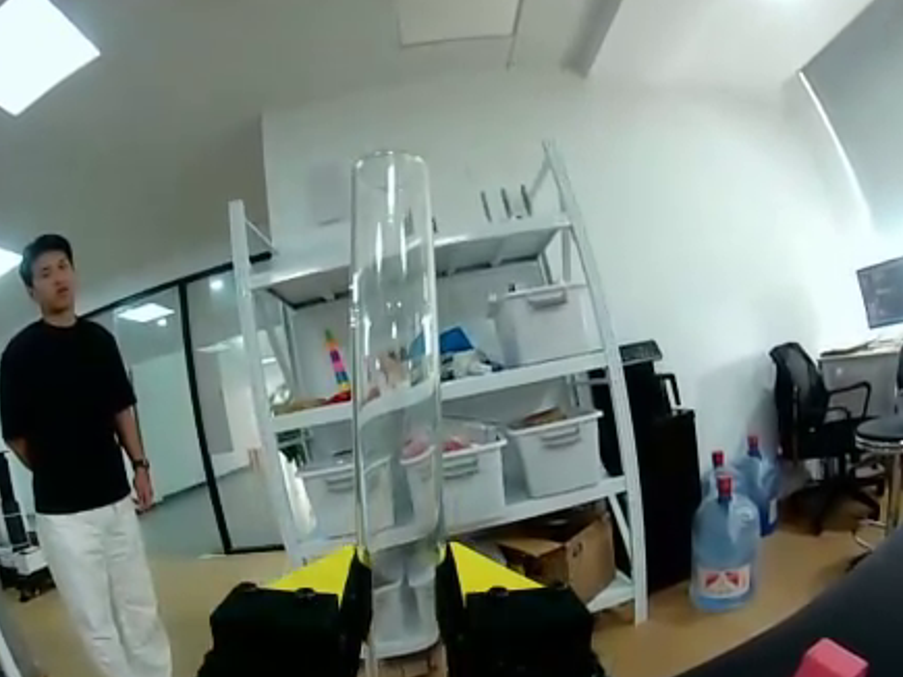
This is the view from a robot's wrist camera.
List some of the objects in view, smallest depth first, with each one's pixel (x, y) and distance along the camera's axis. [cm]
blue water jug: [725, 526], 113.5 cm
white plastic bin: [472, 476], 121.1 cm
cardboard box: [573, 549], 126.3 cm
white plastic bin: [561, 455], 128.4 cm
white plastic bin: [329, 486], 130.4 cm
white storage shelf: [509, 378], 131.4 cm
white plastic bin: [557, 320], 131.7 cm
blue water jug: [758, 476], 145.5 cm
white storage shelf: [302, 281], 147.0 cm

